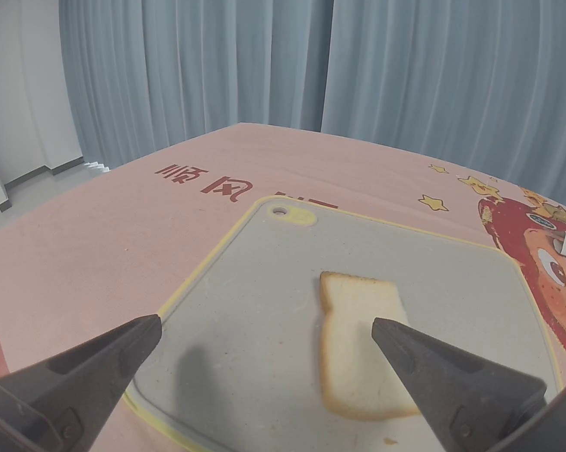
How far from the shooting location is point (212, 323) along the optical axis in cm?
11.1

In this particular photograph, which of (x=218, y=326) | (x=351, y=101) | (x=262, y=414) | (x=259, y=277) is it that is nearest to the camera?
(x=262, y=414)

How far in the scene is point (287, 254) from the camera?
15.9 cm

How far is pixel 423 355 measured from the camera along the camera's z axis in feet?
0.218

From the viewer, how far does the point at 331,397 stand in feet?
0.260

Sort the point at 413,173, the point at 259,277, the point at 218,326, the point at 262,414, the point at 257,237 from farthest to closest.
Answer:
the point at 413,173, the point at 257,237, the point at 259,277, the point at 218,326, the point at 262,414

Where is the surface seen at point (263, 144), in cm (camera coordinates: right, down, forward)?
(-3.4, -14.3, 37.9)

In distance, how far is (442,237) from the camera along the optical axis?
0.184 metres

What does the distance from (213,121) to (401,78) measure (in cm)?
98.2

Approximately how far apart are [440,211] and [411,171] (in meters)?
0.118

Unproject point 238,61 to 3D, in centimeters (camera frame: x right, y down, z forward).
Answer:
(-21.0, -80.0, 91.2)

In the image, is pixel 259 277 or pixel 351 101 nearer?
pixel 259 277

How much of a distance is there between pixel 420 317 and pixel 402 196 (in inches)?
6.58

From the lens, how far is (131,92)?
4.255 feet

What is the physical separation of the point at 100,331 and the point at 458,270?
0.802ft

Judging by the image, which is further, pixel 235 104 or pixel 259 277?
pixel 235 104

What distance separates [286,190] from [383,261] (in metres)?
0.127

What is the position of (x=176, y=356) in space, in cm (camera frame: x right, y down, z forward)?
(-5.1, 6.5, 9.5)

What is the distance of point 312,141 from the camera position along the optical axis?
404 millimetres

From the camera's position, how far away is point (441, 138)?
73.9cm

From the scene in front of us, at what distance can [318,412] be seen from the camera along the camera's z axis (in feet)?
0.264

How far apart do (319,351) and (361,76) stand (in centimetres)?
96.1
